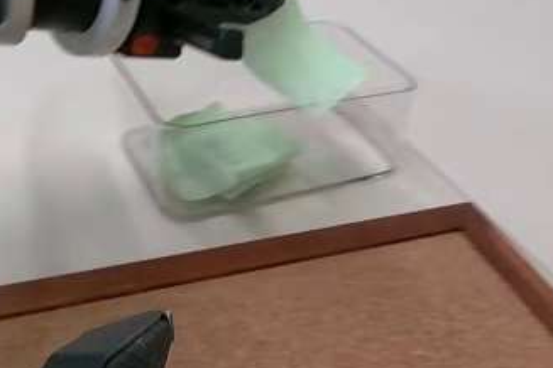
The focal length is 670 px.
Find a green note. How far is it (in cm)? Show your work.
Location: (301, 49)
Edge pixels: (267, 17), (334, 104)
Size in pixels = sqrt((334 - 267)^2 + (104 - 17)^2) = 110 px
Actual size ≈ 5.3 cm
Depth = focal length * actual size / size in pixels = 670 * 5.3 / 110 = 32.3 cm
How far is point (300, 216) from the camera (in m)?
0.35
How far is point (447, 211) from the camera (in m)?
0.35
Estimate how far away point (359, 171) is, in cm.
38.9
